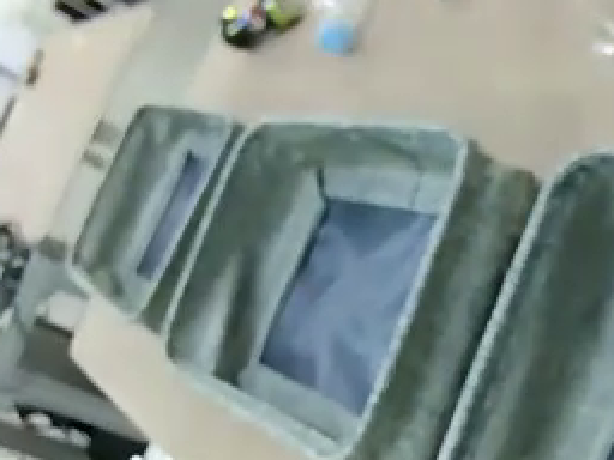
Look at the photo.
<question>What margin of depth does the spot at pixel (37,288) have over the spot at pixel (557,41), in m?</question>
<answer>1.319</answer>
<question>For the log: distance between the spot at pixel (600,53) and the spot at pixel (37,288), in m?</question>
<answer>1.605</answer>
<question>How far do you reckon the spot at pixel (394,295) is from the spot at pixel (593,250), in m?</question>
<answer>0.206</answer>
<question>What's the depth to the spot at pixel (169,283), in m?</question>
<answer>0.799</answer>
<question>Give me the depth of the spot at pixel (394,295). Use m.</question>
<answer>0.636</answer>
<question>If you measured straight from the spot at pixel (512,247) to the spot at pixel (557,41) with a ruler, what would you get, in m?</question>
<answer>0.183</answer>
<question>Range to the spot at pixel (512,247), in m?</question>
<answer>0.525</answer>
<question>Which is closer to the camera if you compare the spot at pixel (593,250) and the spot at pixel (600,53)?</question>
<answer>spot at pixel (593,250)</answer>
